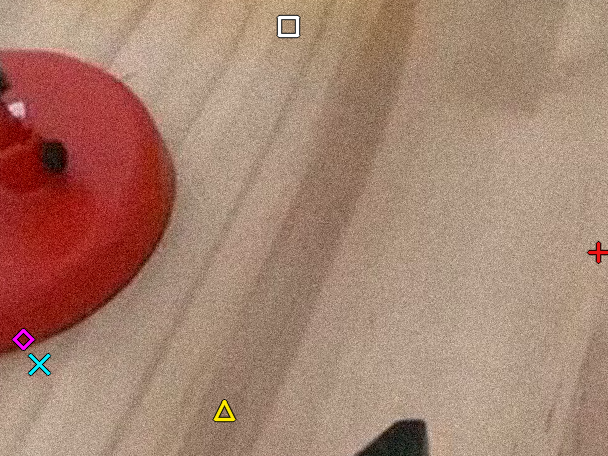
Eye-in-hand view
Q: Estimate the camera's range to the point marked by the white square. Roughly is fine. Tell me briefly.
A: Roughly 43 cm.
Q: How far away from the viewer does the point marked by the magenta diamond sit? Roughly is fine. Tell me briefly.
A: Looks like 34 cm.
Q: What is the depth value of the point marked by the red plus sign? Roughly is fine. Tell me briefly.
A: 33 cm or so.
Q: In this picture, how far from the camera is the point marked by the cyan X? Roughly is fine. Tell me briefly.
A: Its depth is about 34 cm.
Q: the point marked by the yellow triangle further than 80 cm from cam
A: no
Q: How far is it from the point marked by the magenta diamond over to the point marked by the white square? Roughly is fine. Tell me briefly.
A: ~20 cm
